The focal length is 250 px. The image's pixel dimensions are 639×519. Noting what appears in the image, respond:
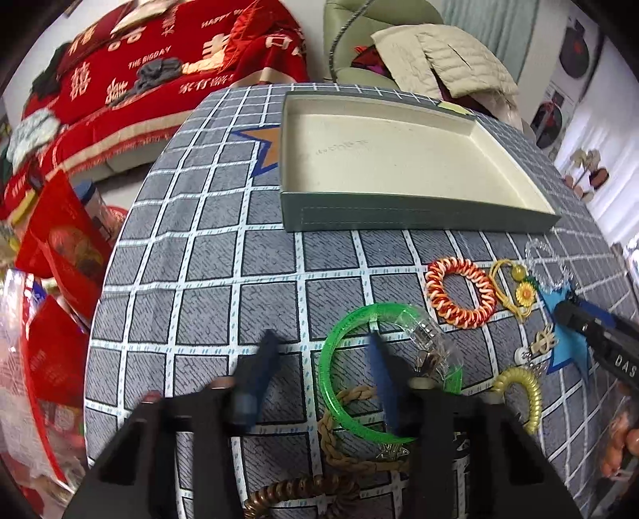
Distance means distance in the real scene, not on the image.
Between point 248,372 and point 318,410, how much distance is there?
4.9 cm

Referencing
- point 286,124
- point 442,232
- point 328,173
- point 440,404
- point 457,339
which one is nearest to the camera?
point 440,404

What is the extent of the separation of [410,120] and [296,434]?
373 millimetres

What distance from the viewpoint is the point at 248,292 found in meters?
0.142

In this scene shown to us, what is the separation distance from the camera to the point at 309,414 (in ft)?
0.358

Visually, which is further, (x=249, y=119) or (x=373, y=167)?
(x=249, y=119)

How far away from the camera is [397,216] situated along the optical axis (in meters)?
0.162

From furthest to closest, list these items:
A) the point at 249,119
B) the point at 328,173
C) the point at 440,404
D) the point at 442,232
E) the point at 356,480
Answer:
1. the point at 249,119
2. the point at 328,173
3. the point at 442,232
4. the point at 356,480
5. the point at 440,404

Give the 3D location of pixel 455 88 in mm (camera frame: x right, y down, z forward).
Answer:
(382, -533, 481)

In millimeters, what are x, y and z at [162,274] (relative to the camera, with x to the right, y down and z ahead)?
(-108, 1, 142)

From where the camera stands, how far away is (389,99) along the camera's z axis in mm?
261

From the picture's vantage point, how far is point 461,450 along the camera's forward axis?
96 millimetres

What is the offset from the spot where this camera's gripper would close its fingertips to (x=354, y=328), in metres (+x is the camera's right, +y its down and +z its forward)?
(0.018, -0.004, 0.004)

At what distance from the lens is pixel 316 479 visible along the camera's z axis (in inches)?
3.17

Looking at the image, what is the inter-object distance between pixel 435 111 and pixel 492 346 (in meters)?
0.318

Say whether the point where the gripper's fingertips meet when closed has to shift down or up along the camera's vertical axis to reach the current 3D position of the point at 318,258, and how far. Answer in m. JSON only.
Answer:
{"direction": "up", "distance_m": 0.044}

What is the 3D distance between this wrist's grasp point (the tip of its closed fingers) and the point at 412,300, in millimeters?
61

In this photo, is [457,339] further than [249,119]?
No

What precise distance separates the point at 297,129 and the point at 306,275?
19.0cm

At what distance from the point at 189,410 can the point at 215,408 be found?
1.3cm

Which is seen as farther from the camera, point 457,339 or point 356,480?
point 457,339

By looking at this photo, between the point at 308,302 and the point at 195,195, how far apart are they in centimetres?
13.6

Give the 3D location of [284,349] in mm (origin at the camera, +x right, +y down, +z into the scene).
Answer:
(-20, 40, 126)

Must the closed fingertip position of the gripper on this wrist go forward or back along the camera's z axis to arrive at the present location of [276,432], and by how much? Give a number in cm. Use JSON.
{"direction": "back", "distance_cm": 2.8}

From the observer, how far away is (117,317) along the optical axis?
12.3 centimetres

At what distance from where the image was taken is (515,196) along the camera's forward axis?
22.7 centimetres

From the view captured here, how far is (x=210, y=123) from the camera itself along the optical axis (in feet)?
0.840
